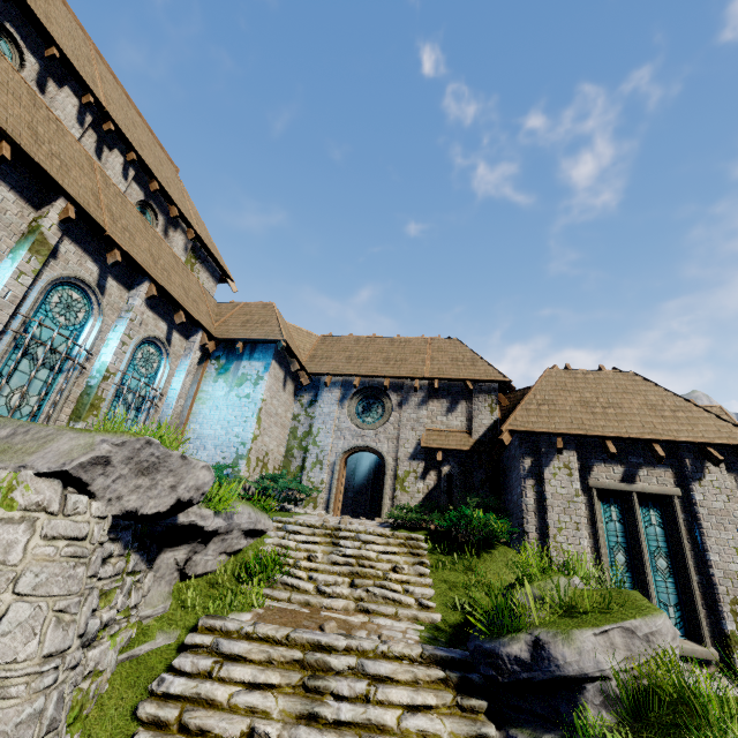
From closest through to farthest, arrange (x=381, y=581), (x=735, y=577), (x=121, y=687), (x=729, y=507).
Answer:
(x=121, y=687) → (x=381, y=581) → (x=735, y=577) → (x=729, y=507)

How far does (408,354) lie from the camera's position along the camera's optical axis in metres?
17.6

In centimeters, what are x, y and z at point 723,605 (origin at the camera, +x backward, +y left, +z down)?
(-905, -869, 581)

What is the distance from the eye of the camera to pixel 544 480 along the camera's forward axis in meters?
10.9

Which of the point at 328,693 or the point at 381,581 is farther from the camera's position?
the point at 381,581

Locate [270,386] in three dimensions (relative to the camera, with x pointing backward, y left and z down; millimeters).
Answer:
(-14406, 3849, 698)

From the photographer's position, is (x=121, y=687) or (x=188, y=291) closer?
(x=121, y=687)

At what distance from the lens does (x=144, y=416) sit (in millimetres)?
12141

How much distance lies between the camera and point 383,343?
18.9 m

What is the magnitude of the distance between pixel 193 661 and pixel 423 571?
544 centimetres

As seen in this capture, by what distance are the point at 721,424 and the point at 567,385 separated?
4.18 m

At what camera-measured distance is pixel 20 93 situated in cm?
913

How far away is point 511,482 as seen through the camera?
41.4ft

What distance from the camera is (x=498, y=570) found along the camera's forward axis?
980cm

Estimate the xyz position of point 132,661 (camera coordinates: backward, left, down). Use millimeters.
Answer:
(-5621, 3610, 4453)

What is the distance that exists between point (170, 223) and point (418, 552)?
17.2m

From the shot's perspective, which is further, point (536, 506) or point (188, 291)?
point (188, 291)

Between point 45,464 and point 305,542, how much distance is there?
23.2 feet

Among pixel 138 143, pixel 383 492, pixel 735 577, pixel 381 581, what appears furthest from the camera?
pixel 138 143

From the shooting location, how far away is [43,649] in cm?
364

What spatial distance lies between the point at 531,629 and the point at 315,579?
4817 millimetres

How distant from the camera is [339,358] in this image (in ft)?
58.5

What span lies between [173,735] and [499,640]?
15.3 feet
